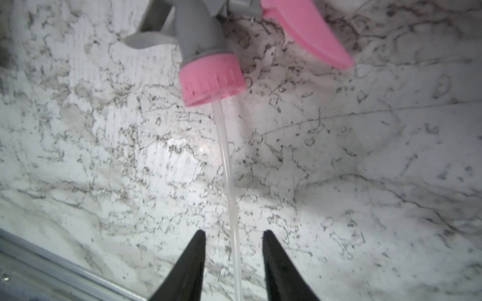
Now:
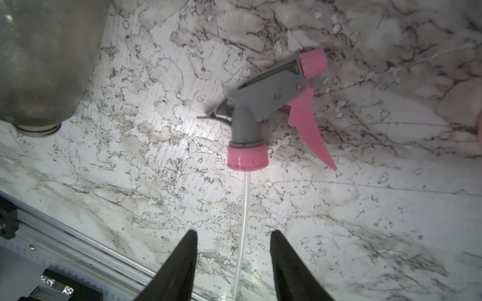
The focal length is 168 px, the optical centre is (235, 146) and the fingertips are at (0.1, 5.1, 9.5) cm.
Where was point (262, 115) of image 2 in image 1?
[218, 2]
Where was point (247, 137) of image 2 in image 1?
[200, 42]
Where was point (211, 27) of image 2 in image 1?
out of view
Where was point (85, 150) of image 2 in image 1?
[29, 139]
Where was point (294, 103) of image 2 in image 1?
out of view
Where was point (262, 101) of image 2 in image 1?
out of view
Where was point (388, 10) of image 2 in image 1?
out of view
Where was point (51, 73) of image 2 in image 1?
out of view
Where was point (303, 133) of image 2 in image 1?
[289, 14]
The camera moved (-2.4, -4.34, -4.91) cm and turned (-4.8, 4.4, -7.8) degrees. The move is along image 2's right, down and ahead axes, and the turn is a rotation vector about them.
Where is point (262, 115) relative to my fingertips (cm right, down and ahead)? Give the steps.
In image 1: (218, 2)
Lens distortion: small
Corrected for the turn = (218, 2) rotated by (4.8, -4.4, 7.8) degrees = (226, -27)
Shift in y = -27 - 115 = -142 px
Pixels from centre = -27 - 146 = -173 px
Depth = (focal length · move down - pixels from centre · move ahead) / shift = (168 · (-4.34) - (-173) · (-4.91)) / (-142) = (-729.12 - 849.43) / (-142) = -1578.55 / (-142) = 11.1 cm
Right of the camera = (x - centre x) · depth / focal length = (262 - 235) · 11.1 / 168 = 1.8 cm
Down from the camera = (y - centre y) · depth / focal length = (115 - 146) · 11.1 / 168 = -2.0 cm
From the fingertips = (right, down, depth) - fingertips = (1.8, -2.0, 11.1) - (0.1, 5.1, 9.5) = (1.7, -7.1, 1.6) cm
Would the fingertips close on that exact spot? no
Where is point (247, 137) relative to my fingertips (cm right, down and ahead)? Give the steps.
In image 1: (200, 42)
Lens distortion: small
Corrected for the turn = (200, 42) rotated by (4.8, -4.4, 7.8) degrees = (200, 14)
Shift in y = 14 - 137 = -123 px
Pixels from centre = 14 - 146 = -132 px
Depth = (focal length · move down - pixels from centre · move ahead) / shift = (168 · (-4.34) - (-132) · (-4.91)) / (-123) = (-729.12 - 648.12) / (-123) = -1377.24 / (-123) = 11.2 cm
Right of the camera = (x - centre x) · depth / focal length = (247 - 235) · 11.2 / 168 = 0.8 cm
Down from the camera = (y - centre y) · depth / focal length = (137 - 146) · 11.2 / 168 = -0.6 cm
From the fingertips = (right, down, depth) - fingertips = (0.8, -0.6, 11.2) - (0.1, 5.1, 9.5) = (0.7, -5.7, 1.7) cm
Would the fingertips close on that exact spot? no
